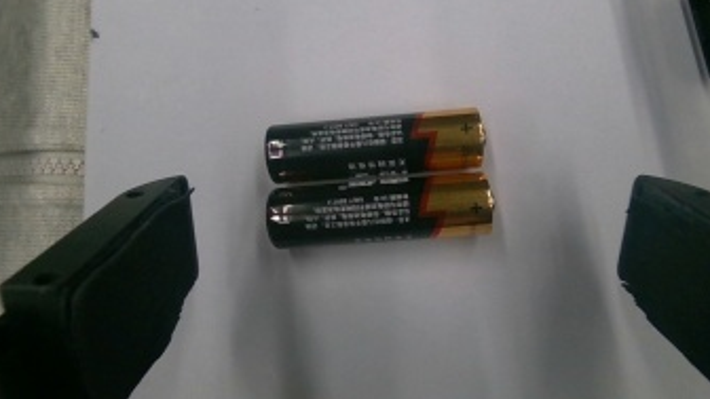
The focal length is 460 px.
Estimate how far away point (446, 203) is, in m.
0.10
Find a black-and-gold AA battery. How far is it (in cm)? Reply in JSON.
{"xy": [423, 142], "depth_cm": 10.1}
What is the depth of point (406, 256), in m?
0.11
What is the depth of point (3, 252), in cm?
15.4
